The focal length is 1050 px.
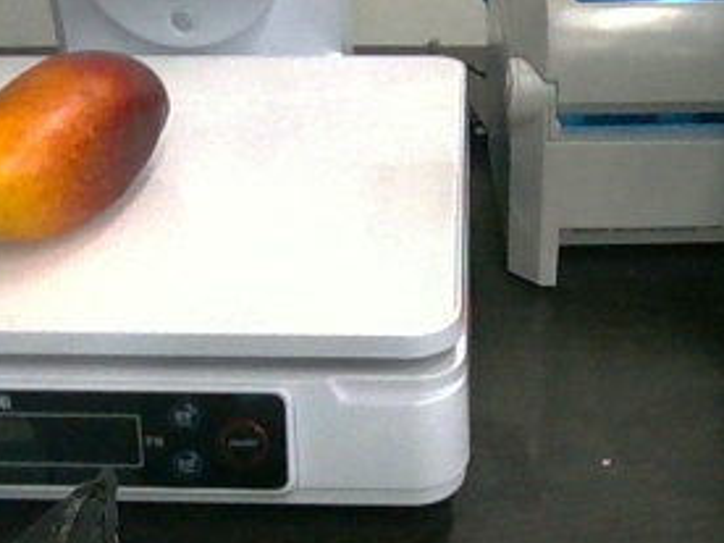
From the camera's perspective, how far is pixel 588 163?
504mm

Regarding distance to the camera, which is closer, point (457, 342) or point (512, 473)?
point (457, 342)

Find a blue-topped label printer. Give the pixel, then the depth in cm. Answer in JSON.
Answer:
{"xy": [680, 80], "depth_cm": 48.2}

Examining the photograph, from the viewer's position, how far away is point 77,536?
9.1cm

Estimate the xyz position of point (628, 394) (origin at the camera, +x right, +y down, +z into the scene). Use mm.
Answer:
(119, 55, 466)

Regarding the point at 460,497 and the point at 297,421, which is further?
the point at 460,497

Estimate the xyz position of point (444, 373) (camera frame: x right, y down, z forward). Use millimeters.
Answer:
(29, 36, 368)

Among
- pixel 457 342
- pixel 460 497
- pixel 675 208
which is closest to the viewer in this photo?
pixel 457 342

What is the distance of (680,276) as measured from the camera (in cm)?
55.1

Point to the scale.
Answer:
(263, 213)

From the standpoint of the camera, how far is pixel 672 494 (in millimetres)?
408

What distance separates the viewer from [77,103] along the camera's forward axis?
0.409 m

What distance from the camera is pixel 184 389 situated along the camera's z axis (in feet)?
1.197

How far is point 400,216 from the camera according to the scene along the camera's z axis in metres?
0.429

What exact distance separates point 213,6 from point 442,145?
232 mm

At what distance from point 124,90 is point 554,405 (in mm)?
224

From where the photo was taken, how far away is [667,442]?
0.435m

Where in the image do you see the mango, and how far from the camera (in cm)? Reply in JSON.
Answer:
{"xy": [45, 145], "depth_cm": 39.6}

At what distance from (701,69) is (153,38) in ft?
1.138

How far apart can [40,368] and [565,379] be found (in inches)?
9.06
